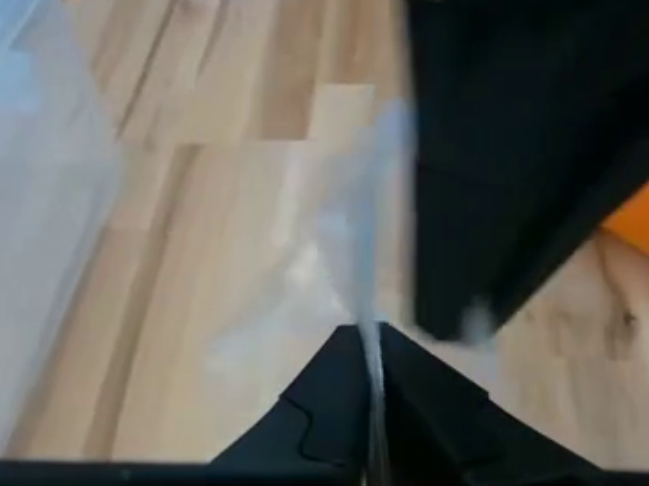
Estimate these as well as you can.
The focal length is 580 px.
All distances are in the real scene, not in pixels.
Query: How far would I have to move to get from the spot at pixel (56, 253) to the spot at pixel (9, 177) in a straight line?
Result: approx 0.066 metres
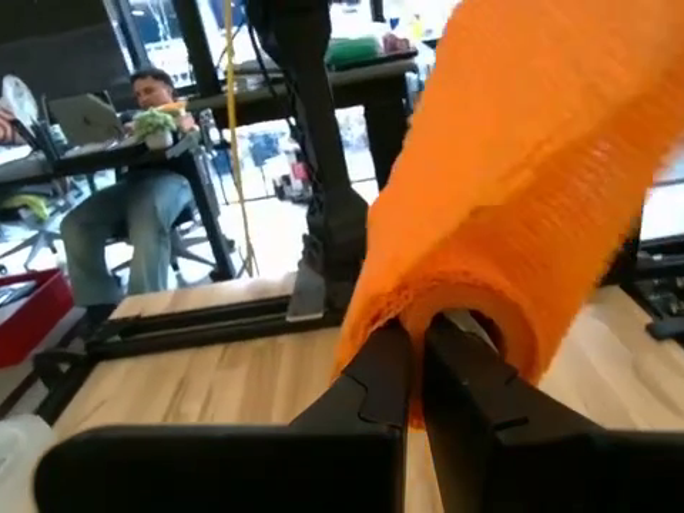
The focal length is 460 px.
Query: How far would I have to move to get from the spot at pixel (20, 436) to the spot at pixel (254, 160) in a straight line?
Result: approx 3.258 metres
